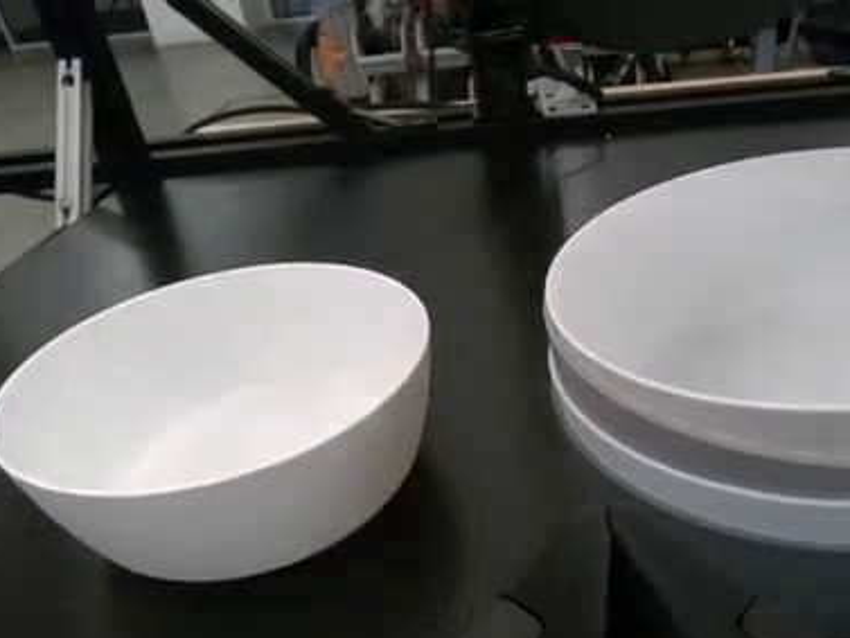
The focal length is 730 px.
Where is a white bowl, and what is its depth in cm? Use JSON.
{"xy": [204, 427], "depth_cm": 32.7}
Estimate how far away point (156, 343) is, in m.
0.322
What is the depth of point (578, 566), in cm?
8.2
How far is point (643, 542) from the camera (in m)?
0.089
